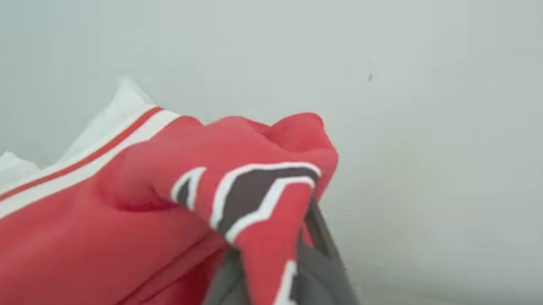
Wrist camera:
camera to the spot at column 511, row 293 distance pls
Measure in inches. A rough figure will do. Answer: 29 inches
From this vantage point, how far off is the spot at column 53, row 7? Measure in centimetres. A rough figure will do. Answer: 45 centimetres
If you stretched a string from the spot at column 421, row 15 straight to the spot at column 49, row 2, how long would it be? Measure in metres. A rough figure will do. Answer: 0.42 metres
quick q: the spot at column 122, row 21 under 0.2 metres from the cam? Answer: nope
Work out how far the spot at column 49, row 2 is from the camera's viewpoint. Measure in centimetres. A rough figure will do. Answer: 45 centimetres
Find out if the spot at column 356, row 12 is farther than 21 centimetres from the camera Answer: yep
